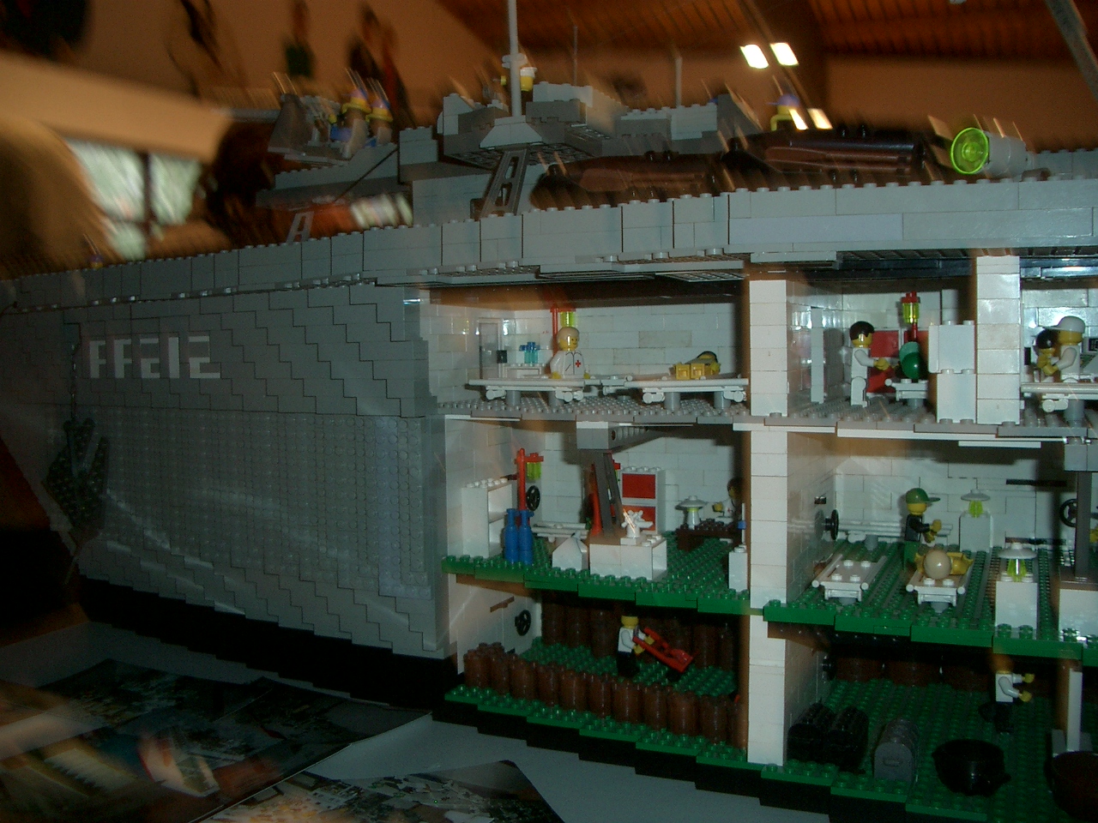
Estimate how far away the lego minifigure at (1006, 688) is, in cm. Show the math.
Edge pixels: (1010, 659), (996, 730)
Real size ≈ 3.4 cm
Apparent size = sqrt((1010 - 996)^2 + (730 - 659)^2) = 72 px
Focal length ≈ 1110 px
Distance from the camera = focal length * real size / apparent size = 1110 * 3.4 / 72 = 52.4 cm
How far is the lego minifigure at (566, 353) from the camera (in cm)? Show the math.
Edge pixels: (567, 326), (567, 378)
Real size ≈ 2.7 cm
Apparent size = 378 - 326 = 52 px
Distance from the camera = focal length * real size / apparent size = 1110 * 2.7 / 52 = 57.6 cm
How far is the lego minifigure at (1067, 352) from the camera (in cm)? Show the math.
Edge pixels: (1069, 315), (1062, 380)
Real size ≈ 2.7 cm
Apparent size = sqrt((1069 - 1062)^2 + (380 - 315)^2) = 65 px
Distance from the camera = focal length * real size / apparent size = 1110 * 2.7 / 65 = 46.1 cm
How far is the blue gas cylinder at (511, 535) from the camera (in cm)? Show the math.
Edge pixels: (511, 508), (511, 563)
Real size ≈ 2.8 cm
Apparent size = 563 - 508 = 55 px
Distance from the camera = focal length * real size / apparent size = 1110 * 2.8 / 55 = 56.5 cm
